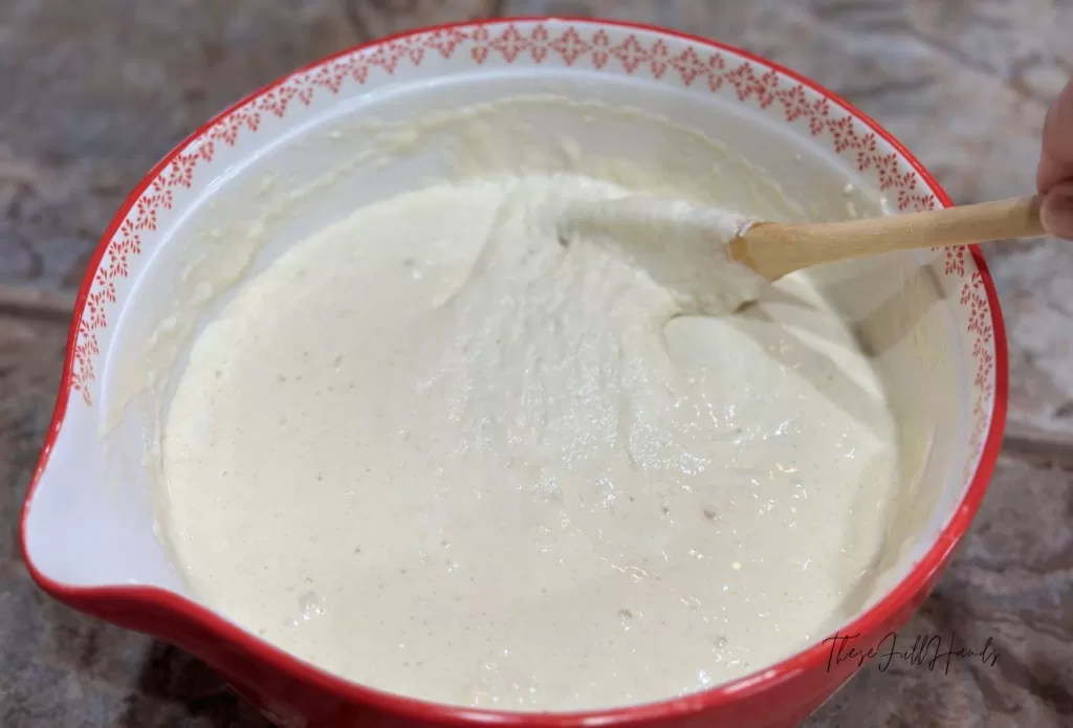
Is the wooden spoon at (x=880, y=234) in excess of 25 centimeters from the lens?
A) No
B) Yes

B

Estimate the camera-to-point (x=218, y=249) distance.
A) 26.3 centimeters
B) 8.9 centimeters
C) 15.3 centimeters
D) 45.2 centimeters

D

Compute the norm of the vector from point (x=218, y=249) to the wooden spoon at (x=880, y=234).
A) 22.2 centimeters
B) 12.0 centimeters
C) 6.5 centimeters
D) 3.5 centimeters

A

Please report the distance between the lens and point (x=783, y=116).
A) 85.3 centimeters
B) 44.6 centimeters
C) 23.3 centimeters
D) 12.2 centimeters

B

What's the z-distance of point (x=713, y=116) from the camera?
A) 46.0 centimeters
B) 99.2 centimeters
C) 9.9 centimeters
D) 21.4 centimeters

A

